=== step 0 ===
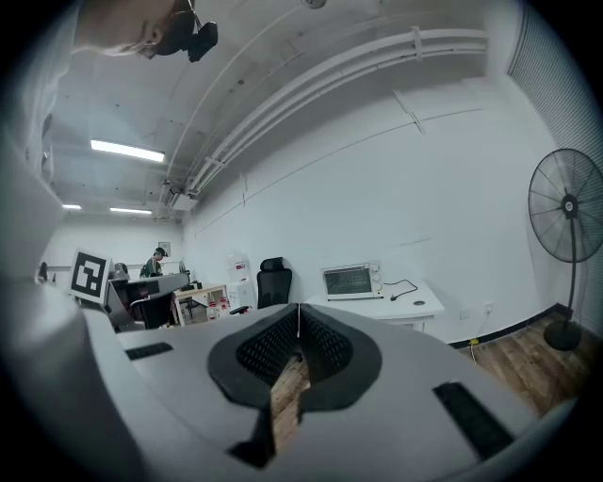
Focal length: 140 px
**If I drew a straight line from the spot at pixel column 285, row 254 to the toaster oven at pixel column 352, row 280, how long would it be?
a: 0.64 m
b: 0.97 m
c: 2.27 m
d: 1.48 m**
b

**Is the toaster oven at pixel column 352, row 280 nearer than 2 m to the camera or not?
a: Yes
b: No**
a

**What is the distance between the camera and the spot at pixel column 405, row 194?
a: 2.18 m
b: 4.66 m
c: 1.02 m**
c

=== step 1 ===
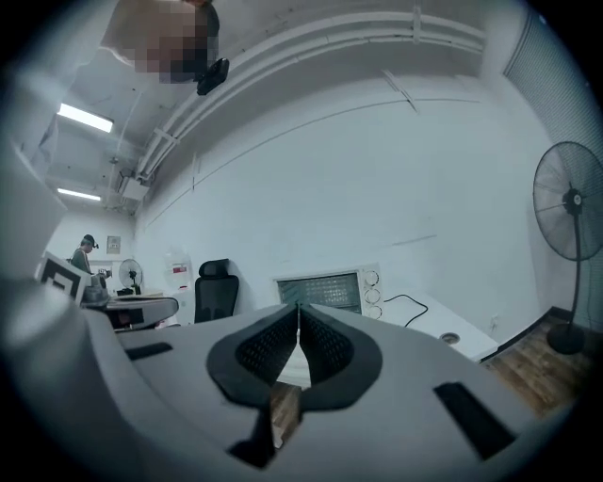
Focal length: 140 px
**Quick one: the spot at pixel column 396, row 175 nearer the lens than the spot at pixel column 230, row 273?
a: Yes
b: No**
a

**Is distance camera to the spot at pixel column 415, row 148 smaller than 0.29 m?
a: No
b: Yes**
a

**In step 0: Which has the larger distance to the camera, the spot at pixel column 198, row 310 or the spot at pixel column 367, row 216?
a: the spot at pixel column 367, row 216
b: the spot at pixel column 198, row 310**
b

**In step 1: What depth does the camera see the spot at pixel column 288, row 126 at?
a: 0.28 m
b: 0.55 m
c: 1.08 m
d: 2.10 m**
c

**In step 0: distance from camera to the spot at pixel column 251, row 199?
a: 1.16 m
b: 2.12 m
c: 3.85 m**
b

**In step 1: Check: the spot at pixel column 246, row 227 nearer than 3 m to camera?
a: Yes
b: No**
a

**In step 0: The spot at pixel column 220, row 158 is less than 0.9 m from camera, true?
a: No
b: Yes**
a

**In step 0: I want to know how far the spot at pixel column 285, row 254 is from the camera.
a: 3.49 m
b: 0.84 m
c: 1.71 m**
c

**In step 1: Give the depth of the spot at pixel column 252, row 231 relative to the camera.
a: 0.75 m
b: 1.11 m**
b

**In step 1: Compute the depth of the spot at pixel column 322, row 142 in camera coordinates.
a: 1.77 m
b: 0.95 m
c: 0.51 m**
b

